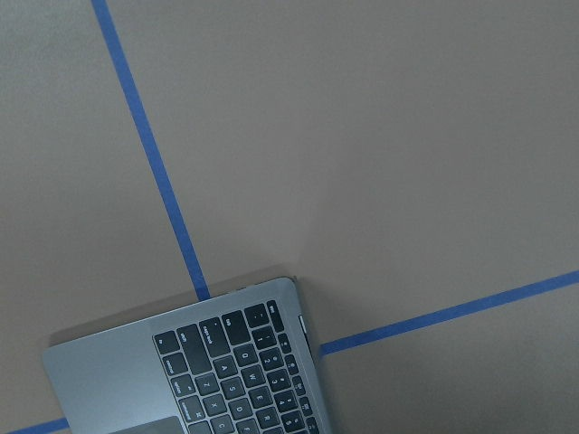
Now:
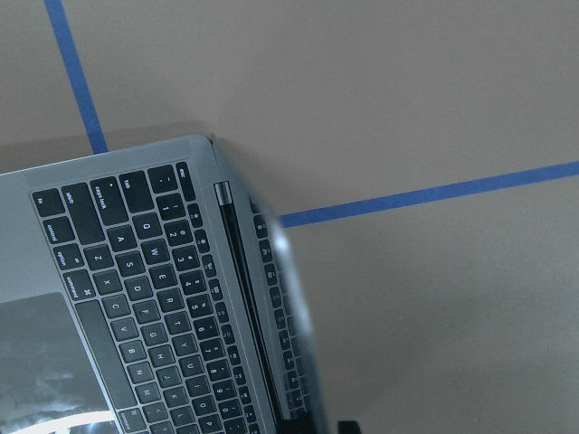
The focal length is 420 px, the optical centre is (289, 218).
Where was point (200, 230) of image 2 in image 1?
[289, 355]
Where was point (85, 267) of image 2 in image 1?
[196, 393]
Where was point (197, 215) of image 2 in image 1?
[286, 343]
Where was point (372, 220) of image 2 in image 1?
[431, 328]
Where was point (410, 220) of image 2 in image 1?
[464, 325]
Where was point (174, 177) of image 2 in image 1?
[265, 313]
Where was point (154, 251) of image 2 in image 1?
[252, 376]
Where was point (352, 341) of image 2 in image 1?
out of view
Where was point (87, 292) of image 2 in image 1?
[198, 414]
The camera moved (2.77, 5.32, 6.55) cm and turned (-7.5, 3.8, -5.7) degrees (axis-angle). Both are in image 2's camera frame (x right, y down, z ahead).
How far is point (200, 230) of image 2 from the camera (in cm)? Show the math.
Same point in image 1: (289, 355)
Lens distortion: small
With the camera's turn undone = (289, 355) rotated by (7.5, -3.8, 5.7) degrees = (251, 295)
Shift in y = 295 - 230 = 65 px
Pixels from centre = 295 - 218 = 77 px
Depth = (focal length * move down - pixels from centre * move ahead) / shift = (420 * 5.32 - 77 * 6.55) / 65 = (2234.4 - 504.35) / 65 = 1730.05 / 65 = 26.6 cm
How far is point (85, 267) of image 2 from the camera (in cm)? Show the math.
Same point in image 1: (196, 393)
Lens distortion: small
With the camera's turn undone = (196, 393) rotated by (7.5, -3.8, 5.7) degrees = (157, 323)
Shift in x = 157 - 85 = 72 px
Pixels from centre = 157 - 289 = -132 px
Depth = (focal length * move right - pixels from centre * move ahead) / shift = (420 * 2.77 - (-132) * 6.55) / 72 = (1163.4 - (-864.6)) / 72 = 2028 / 72 = 28.2 cm
